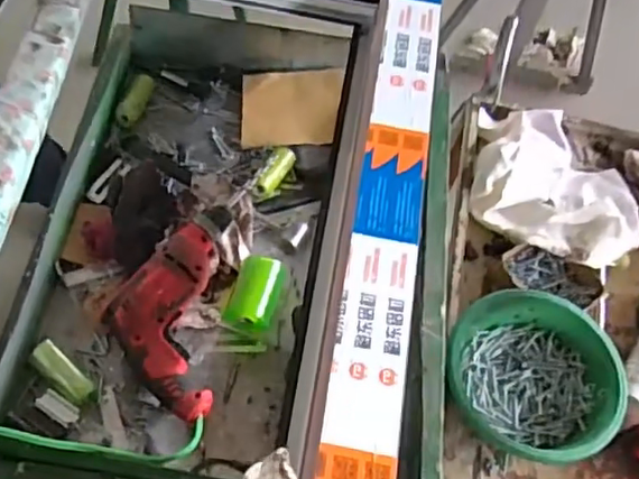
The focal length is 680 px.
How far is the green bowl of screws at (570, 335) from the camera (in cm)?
90.1
